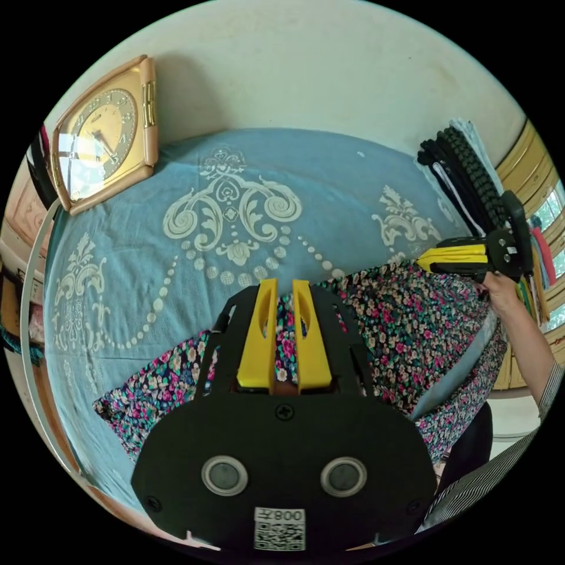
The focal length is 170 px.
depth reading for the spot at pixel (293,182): 30 centimeters
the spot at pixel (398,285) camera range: 26 centimeters
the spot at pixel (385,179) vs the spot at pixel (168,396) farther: The spot at pixel (385,179)
